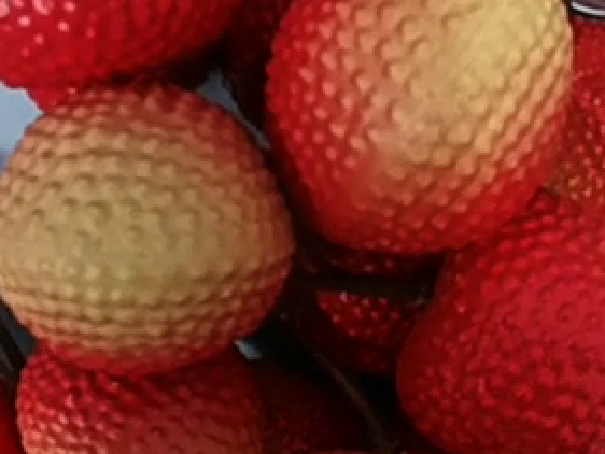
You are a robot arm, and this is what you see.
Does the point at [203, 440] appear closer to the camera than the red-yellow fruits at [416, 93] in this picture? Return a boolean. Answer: false
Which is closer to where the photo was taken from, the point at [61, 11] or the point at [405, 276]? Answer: point at [61, 11]
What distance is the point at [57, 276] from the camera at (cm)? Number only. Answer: 7.2
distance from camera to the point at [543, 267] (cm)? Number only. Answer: 8.2
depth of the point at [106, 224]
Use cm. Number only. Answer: 7.0
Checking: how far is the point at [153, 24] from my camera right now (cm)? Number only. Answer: 7.5
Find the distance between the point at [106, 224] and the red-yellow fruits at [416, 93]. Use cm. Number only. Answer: 3.2
